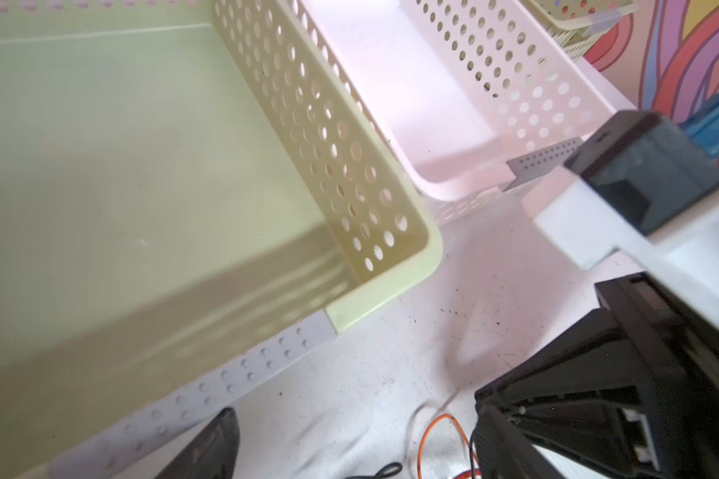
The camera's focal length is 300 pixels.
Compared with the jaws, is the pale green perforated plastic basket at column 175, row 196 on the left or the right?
left
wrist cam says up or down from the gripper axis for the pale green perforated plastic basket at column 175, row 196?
up
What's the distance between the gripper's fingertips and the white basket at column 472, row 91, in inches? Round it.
13
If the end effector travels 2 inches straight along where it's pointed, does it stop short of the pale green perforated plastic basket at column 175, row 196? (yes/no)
yes
